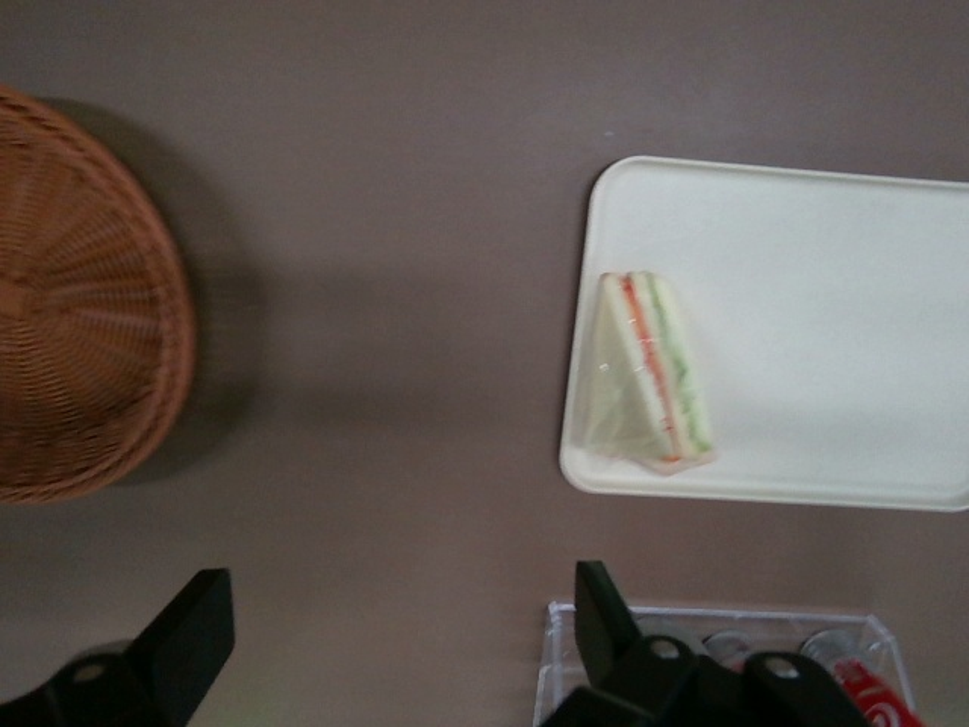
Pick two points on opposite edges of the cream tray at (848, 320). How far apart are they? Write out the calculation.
Physical span ≈ 26.8 cm
Edges: (763, 500), (780, 170)
Apparent span = √((780 - 763)² + (500 - 170)²) = 330 px
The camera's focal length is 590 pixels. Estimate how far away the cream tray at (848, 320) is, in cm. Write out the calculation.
Distance from the camera = focal length · physical span / apparent span = 590 · 26.8 / 330 = 47.9 cm
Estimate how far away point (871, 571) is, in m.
0.53
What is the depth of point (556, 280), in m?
0.45
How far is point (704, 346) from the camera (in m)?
0.46
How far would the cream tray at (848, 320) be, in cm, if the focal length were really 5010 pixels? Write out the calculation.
Distance from the camera = focal length · physical span / apparent span = 5010 · 26.8 / 330 = 406.9 cm
